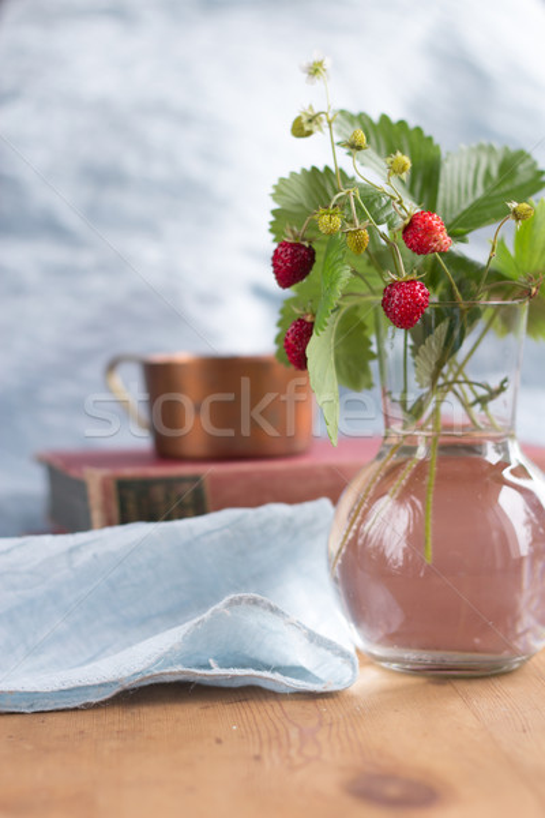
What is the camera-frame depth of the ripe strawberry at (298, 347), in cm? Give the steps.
Edge pixels: (305, 316), (296, 370)
Physical size across the line of sight ≈ 2.1 cm
Apparent size = √((305 - 296)² + (370 - 316)²) = 55 px
Focal length ≈ 1800 px
Depth = focal length × physical size / apparent size = 1800 × 2.1 / 55 = 68.7 cm
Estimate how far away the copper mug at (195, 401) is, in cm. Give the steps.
Edge pixels: (108, 389), (311, 392)
Physical size across the line of sight ≈ 10.9 cm
Apparent size = √((311 - 108)² + (392 - 389)²) = 203 px
Depth = focal length × physical size / apparent size = 1800 × 10.9 / 203 = 96.7 cm
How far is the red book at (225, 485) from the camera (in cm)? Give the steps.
Edge pixels: (47, 481), (365, 463)
Physical size across the line of sight ≈ 16.5 cm
Apparent size = √((365 - 47)² + (481 - 463)²) = 319 px
Depth = focal length × physical size / apparent size = 1800 × 16.5 / 319 = 93.1 cm
